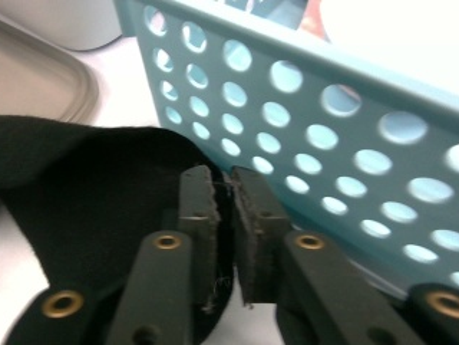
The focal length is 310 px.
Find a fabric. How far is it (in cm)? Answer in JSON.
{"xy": [83, 180], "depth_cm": 13.5}
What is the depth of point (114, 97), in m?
0.17
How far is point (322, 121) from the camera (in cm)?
8.6
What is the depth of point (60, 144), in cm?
11.6
